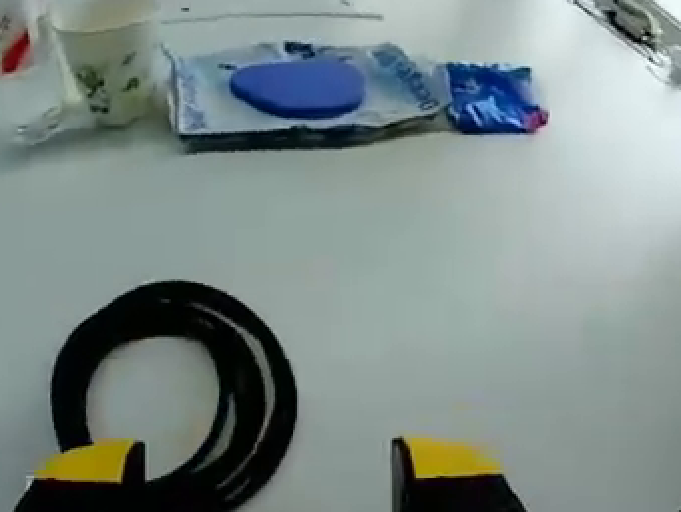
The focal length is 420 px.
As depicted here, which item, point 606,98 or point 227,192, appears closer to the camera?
point 227,192

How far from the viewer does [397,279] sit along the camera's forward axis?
0.23 metres

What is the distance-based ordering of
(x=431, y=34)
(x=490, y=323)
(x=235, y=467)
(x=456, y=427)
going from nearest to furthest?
(x=235, y=467) → (x=456, y=427) → (x=490, y=323) → (x=431, y=34)

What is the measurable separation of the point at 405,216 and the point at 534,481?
0.17m

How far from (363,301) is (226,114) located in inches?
6.27

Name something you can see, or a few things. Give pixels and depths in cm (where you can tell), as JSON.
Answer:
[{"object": "thin white strip", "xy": [267, 12], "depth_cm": 40.1}, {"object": "round white table", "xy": [456, 263], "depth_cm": 24.8}, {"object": "blue disc", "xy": [301, 90], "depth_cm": 29.6}, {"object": "paper cup", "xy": [110, 54], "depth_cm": 20.4}, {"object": "small blue packet", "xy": [492, 98], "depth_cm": 36.1}, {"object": "coiled black cable", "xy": [178, 399]}]

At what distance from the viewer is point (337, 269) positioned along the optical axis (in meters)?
0.23

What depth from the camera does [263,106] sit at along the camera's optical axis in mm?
281

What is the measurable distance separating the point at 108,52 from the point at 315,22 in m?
0.27

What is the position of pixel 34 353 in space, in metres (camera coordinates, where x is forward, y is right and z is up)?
(0.158, -0.143, -0.047)

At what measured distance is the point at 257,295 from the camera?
20.6cm

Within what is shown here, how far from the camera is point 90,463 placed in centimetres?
8.1

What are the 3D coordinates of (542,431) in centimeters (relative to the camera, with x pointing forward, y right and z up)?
(19.8, 11.4, -9.3)

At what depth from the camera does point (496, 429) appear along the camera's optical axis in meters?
0.19

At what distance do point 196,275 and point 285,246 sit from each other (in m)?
0.05

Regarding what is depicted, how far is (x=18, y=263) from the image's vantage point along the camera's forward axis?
0.591 ft

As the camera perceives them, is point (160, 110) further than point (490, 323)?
Yes

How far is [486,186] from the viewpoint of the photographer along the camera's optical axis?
300 mm
